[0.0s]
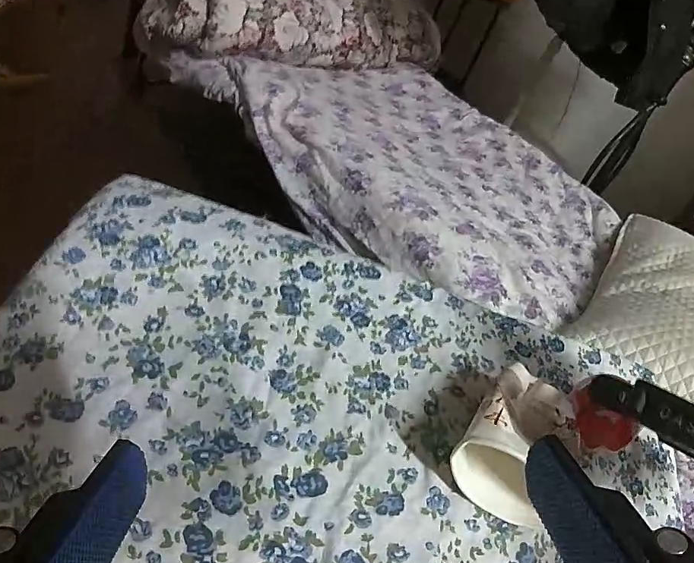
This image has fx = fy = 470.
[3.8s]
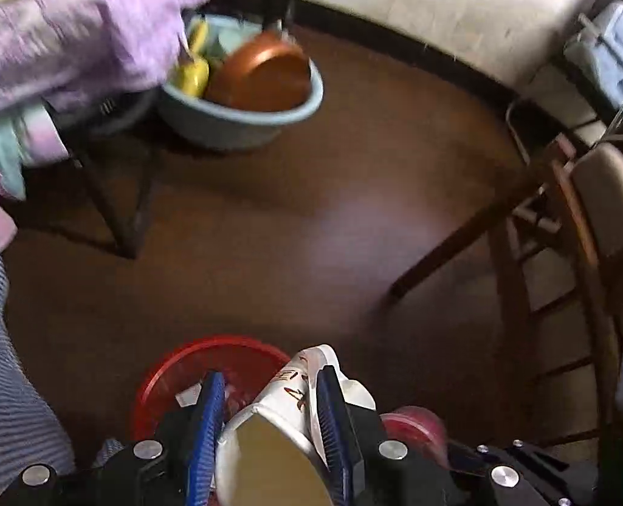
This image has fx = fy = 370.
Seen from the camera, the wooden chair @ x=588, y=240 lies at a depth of 34.6 centimetres.
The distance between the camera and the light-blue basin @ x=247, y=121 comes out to 63.4 centimetres.
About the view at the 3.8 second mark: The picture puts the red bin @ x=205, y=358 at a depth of 40.5 centimetres.
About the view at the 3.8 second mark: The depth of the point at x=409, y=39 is 122.0 centimetres.
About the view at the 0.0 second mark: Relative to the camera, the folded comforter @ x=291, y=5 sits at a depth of 98.5 centimetres.
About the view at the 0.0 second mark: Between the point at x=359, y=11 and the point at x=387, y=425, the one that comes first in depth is the point at x=387, y=425.
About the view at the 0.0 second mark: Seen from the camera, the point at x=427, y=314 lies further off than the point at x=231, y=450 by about 10.8 centimetres.
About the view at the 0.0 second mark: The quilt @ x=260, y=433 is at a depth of 21.8 centimetres.
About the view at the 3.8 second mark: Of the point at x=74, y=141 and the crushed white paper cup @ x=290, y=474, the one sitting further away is the point at x=74, y=141.
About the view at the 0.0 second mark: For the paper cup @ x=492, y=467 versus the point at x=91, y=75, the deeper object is the point at x=91, y=75.
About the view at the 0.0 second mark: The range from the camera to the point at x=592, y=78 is 120.9 centimetres.
